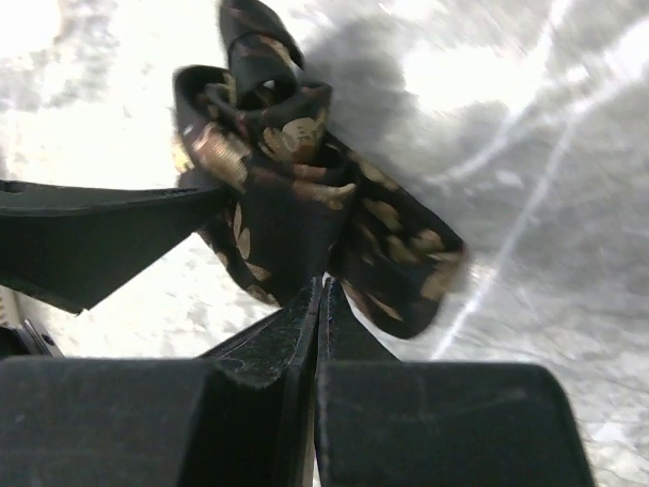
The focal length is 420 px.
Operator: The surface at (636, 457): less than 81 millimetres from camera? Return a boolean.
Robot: false
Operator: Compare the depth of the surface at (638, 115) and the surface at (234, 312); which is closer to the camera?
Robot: surface at (638, 115)
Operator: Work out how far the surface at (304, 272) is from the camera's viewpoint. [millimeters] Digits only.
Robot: 166
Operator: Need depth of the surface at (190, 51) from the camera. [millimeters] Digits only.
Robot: 233
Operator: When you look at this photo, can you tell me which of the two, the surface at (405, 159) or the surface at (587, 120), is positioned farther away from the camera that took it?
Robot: surface at (405, 159)
